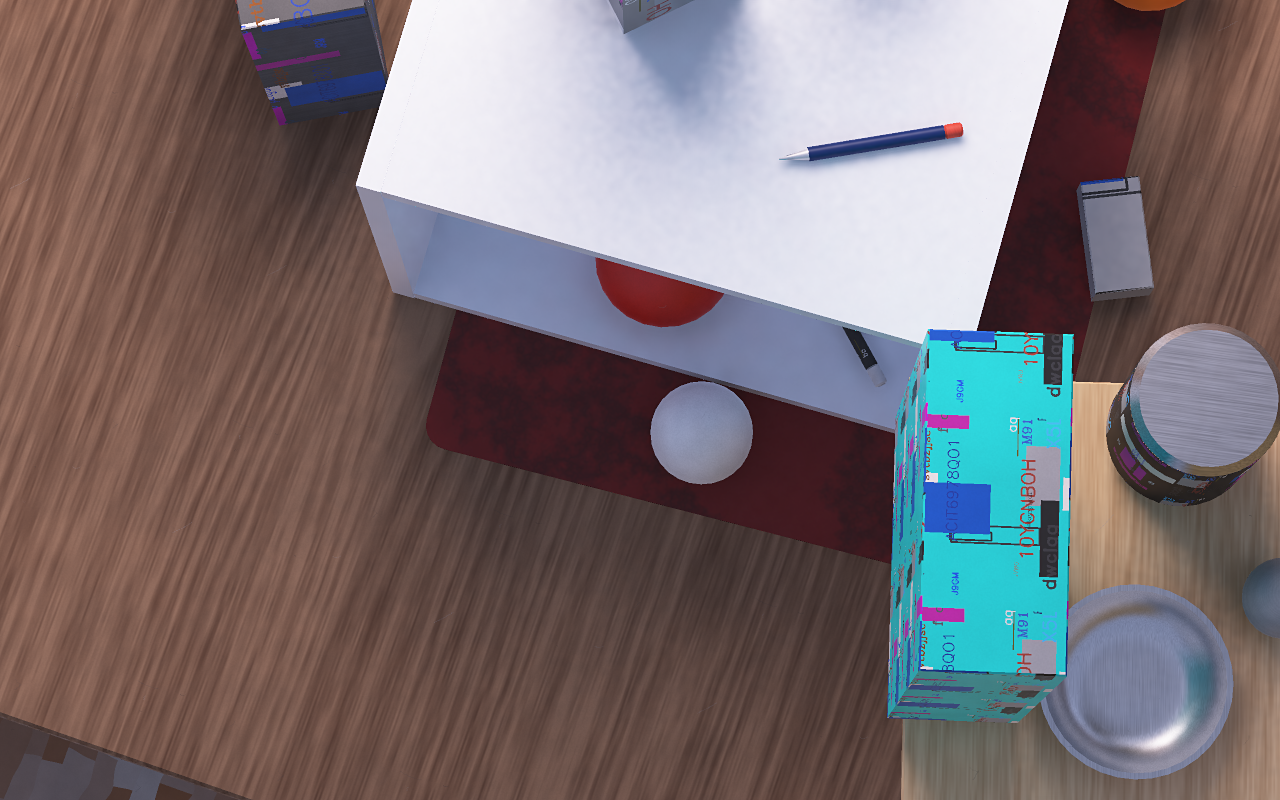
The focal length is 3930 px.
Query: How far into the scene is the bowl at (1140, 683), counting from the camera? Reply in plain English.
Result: Its depth is about 6.4ft.
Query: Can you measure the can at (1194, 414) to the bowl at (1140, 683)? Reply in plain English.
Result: About 0.5ft, straight-line.
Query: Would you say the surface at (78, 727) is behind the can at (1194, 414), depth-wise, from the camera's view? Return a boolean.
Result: true
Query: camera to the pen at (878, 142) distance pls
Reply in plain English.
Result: It's 6.5ft away.
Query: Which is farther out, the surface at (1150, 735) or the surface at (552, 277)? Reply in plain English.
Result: It would be the surface at (552, 277).
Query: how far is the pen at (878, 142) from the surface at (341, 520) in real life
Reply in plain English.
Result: I get 1.4ft.
